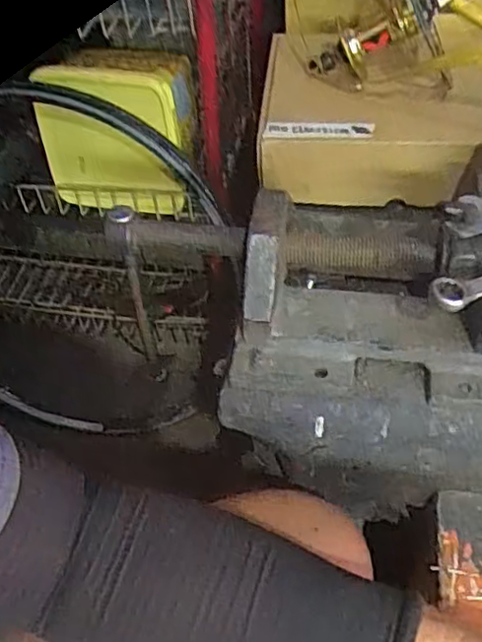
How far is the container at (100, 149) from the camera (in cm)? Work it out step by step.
Edge pixels: (107, 48), (107, 209)
True size ≈ 21.5 cm
Size in pixels = 209 − 48 = 161 px
Focal length ≈ 680 px
Distance = focal length × true size ÷ size in pixels = 680 × 21.5 ÷ 161 = 90.8 cm
